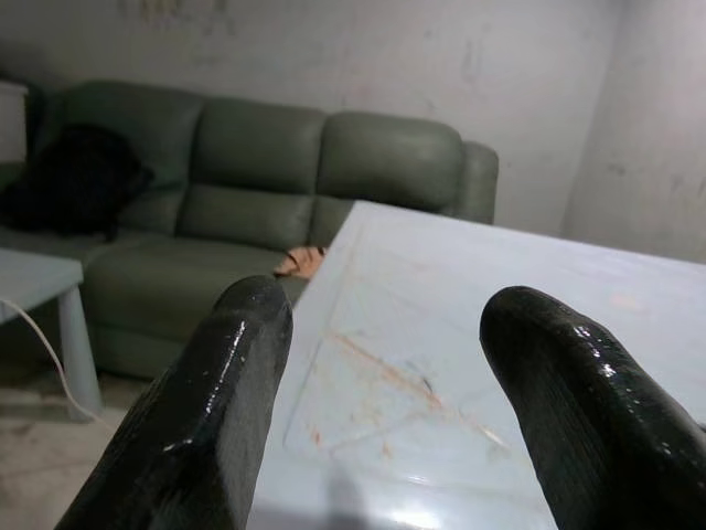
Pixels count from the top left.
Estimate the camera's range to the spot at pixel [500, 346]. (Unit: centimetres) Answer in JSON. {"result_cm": 9.7}
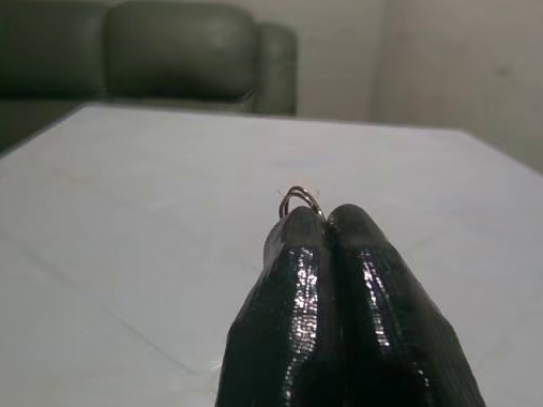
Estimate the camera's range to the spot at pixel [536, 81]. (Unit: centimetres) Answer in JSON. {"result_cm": 84.3}
